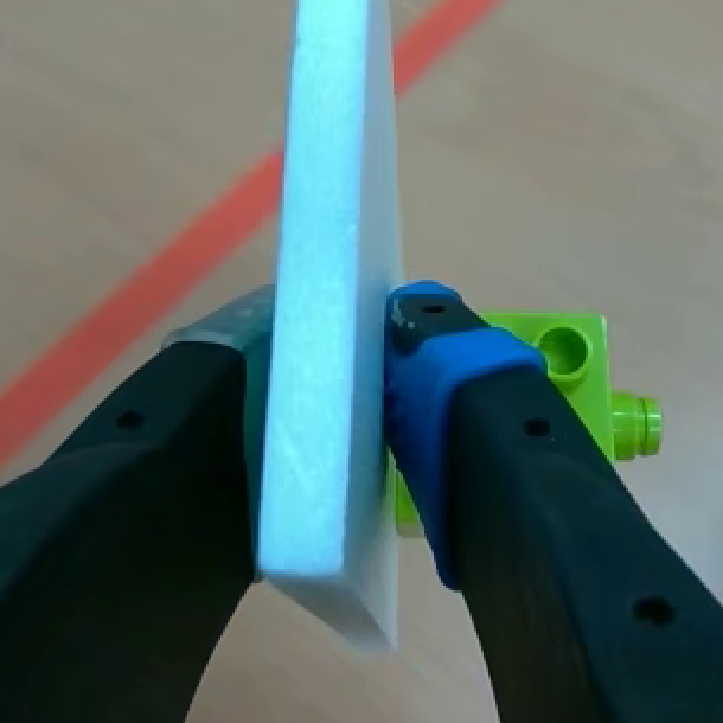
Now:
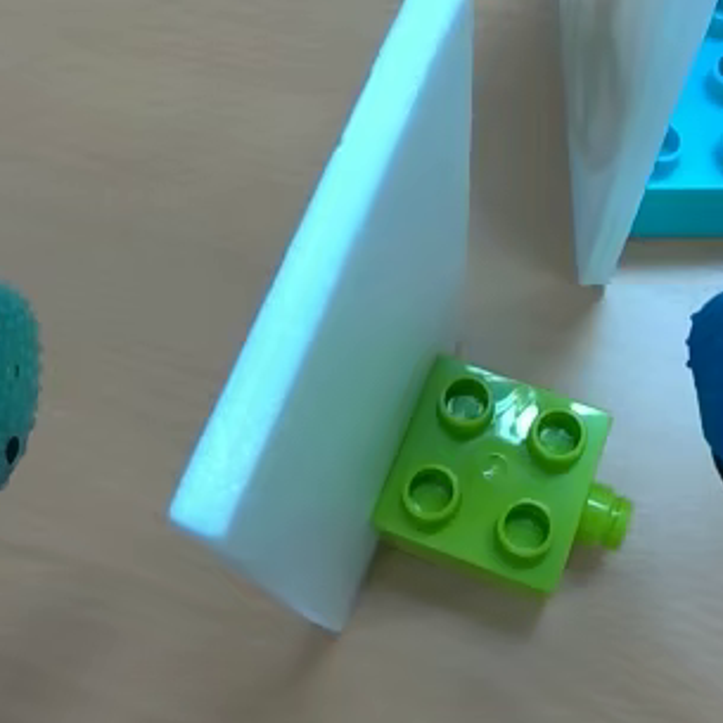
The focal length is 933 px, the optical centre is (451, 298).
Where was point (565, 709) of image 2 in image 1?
out of view
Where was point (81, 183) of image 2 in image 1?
hidden
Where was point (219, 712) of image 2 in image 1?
out of view
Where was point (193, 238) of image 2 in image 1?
hidden
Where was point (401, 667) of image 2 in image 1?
out of view
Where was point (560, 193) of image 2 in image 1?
out of view
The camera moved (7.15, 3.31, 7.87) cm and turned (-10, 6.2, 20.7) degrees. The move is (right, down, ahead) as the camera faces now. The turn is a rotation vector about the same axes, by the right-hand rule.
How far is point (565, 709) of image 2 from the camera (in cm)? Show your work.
Same point in image 1: out of view, so can't triangulate
Depth by eye ≈ 15.8 cm
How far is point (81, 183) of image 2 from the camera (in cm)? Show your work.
Same point in image 1: hidden, so can't triangulate
Depth by eye ≈ 20.5 cm
